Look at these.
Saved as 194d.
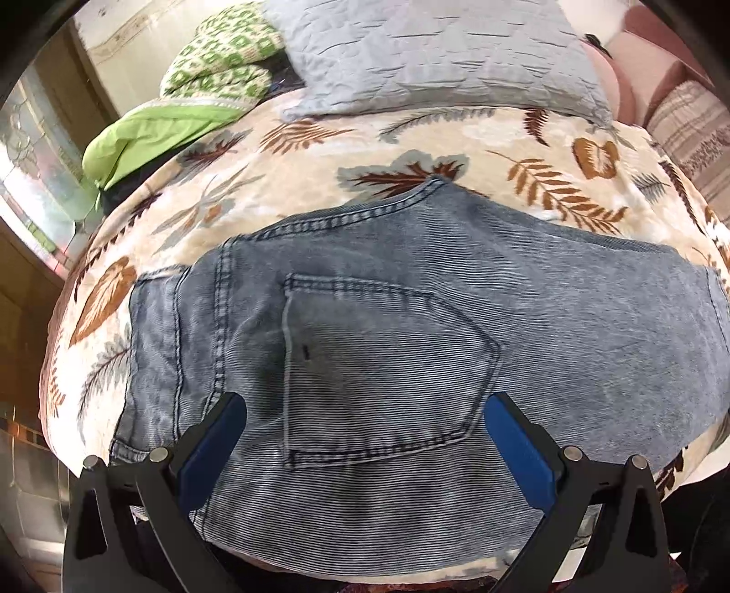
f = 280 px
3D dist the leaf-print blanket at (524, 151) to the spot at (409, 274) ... 0.28m.
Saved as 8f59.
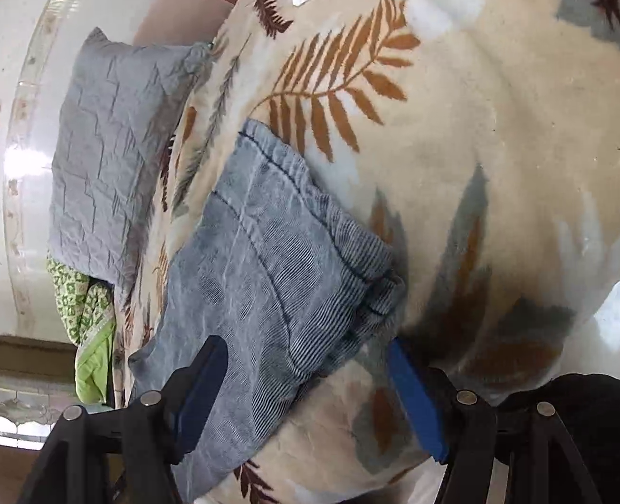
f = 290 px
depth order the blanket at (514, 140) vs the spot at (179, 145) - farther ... The spot at (179, 145).
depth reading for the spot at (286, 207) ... 0.15m.
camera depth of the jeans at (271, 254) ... 0.16m.
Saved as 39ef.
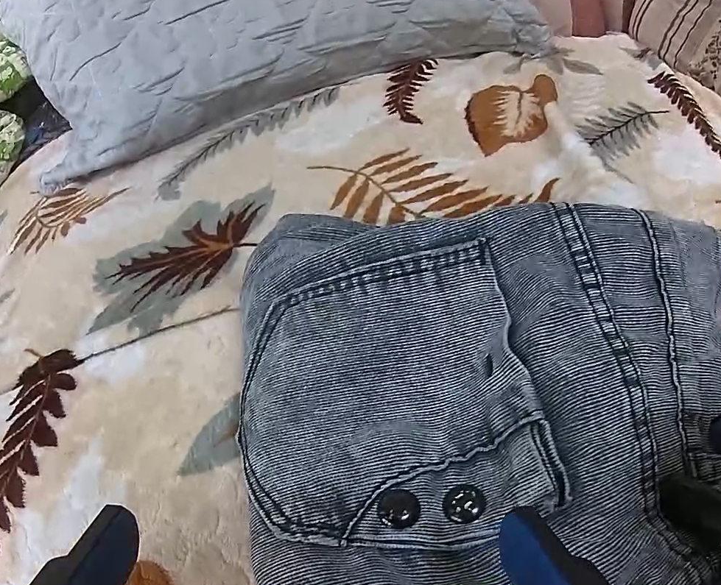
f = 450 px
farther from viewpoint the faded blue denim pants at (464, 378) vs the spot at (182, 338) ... The spot at (182, 338).
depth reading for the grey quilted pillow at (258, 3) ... 0.42m.
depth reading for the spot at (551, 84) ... 0.42m.
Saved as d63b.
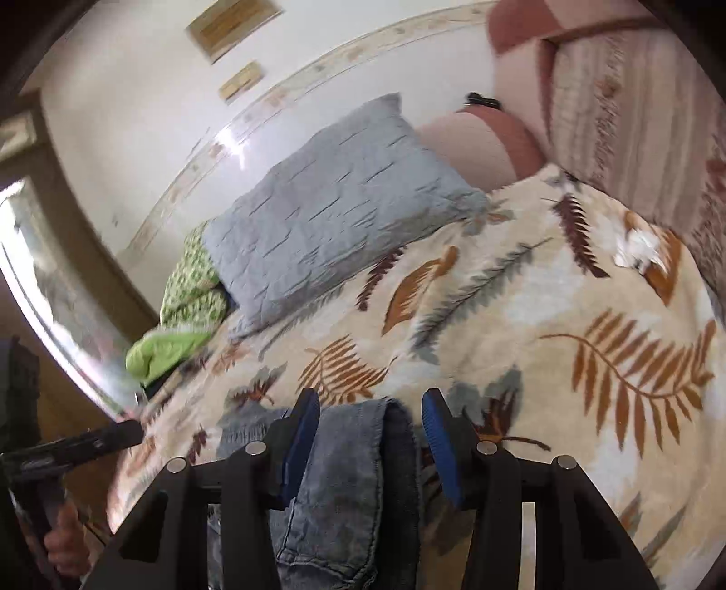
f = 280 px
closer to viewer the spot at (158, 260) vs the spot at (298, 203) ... The spot at (298, 203).
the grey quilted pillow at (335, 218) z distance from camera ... 0.52m.
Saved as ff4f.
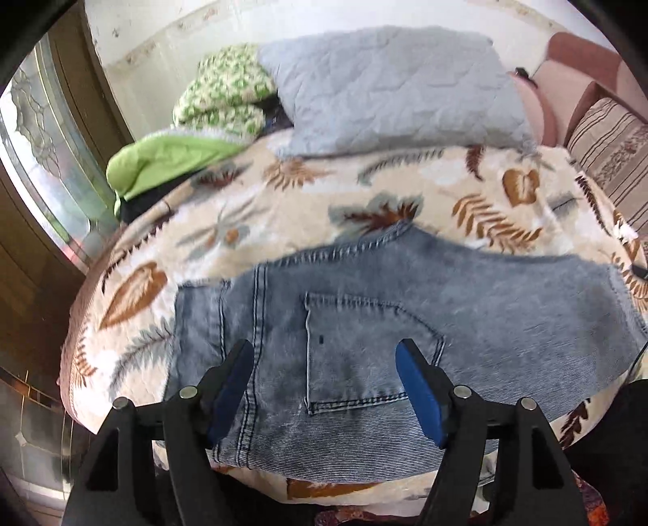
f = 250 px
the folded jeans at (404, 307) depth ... 0.24m.
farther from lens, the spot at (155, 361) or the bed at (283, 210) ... The bed at (283, 210).
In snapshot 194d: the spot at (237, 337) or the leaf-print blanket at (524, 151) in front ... The spot at (237, 337).
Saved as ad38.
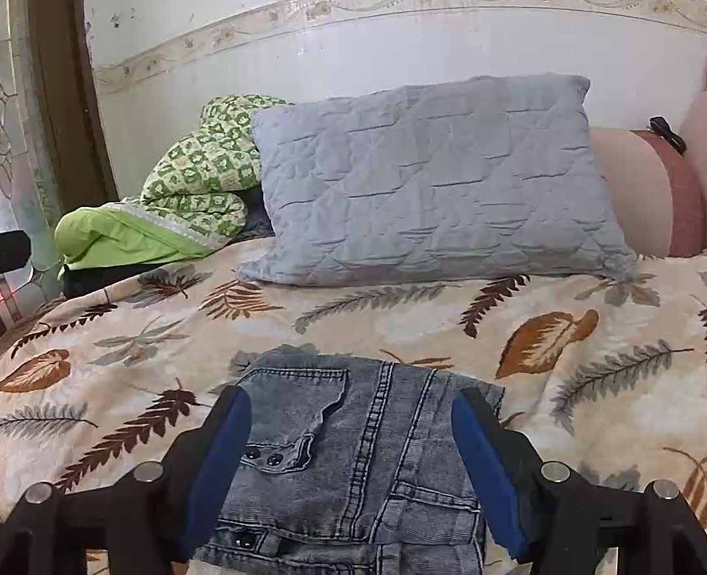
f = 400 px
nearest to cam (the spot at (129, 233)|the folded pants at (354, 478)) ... The folded pants at (354, 478).
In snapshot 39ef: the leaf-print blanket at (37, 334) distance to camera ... 0.27m.
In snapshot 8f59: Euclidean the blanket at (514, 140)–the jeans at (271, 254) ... 0.13m.
